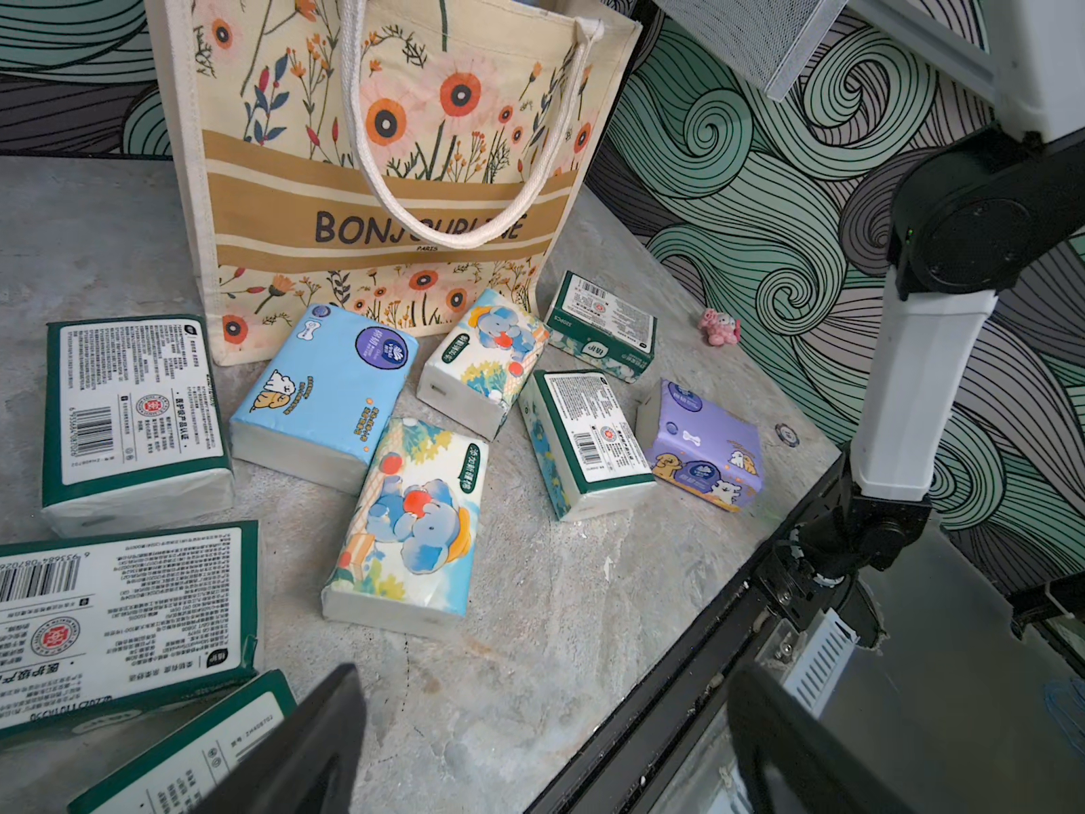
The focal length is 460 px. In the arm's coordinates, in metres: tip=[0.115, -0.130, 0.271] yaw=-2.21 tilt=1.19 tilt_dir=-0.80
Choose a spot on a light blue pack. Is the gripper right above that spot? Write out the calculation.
Light blue pack: at (308, 422)
Where the gripper would land: (388, 771)
Gap right in the image ≈ -0.106 m
Gap up in the image ≈ 0.193 m
Image right, in the arm's axes = (cos(yaw), sin(yaw)) = (cos(-2.21), sin(-2.21)) = (-0.597, -0.803)
Image up, in the arm's axes = (-sin(yaw), cos(yaw)) = (0.803, -0.597)
Move = gap right * image right + gap up * image up = -0.106 * (-0.597, -0.803) + 0.193 * (0.803, -0.597) = (0.218, -0.030) m
Target = tip + move = (0.115, -0.130) + (0.218, -0.030) = (0.333, -0.160) m
Distance to move = sqrt(0.218^2 + (-0.030)^2) = 0.220 m
Lined up (within 0.02 m)? 0.220 >= 0.02, so no
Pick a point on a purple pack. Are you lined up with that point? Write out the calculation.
Purple pack: at (702, 448)
Where the gripper would land: (388, 771)
Gap right in the image ≈ 0.267 m
Gap up in the image ≈ 0.269 m
Image right, in the arm's axes = (cos(yaw), sin(yaw)) = (cos(-2.21), sin(-2.21)) = (-0.597, -0.803)
Image up, in the arm's axes = (-sin(yaw), cos(yaw)) = (0.803, -0.597)
Move = gap right * image right + gap up * image up = 0.267 * (-0.597, -0.803) + 0.269 * (0.803, -0.597) = (0.057, -0.375) m
Target = tip + move = (0.115, -0.130) + (0.057, -0.375) = (0.172, -0.505) m
Distance to move = sqrt(0.057^2 + (-0.375)^2) = 0.379 m
Lined up (within 0.02 m)? 0.379 >= 0.02, so no
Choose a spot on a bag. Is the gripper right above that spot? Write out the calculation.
Bag: at (322, 165)
Where the gripper would land: (388, 771)
Gap right in the image ≈ -0.136 m
Gap up in the image ≈ 0.317 m
Image right, in the arm's axes = (cos(yaw), sin(yaw)) = (cos(-2.21), sin(-2.21)) = (-0.597, -0.803)
Image up, in the arm's axes = (-sin(yaw), cos(yaw)) = (0.803, -0.597)
Move = gap right * image right + gap up * image up = -0.136 * (-0.597, -0.803) + 0.317 * (0.803, -0.597) = (0.336, -0.080) m
Target = tip + move = (0.115, -0.130) + (0.336, -0.080) = (0.451, -0.210) m
Distance to move = sqrt(0.336^2 + (-0.080)^2) = 0.345 m
Lined up (within 0.02 m)? 0.345 >= 0.02, so no
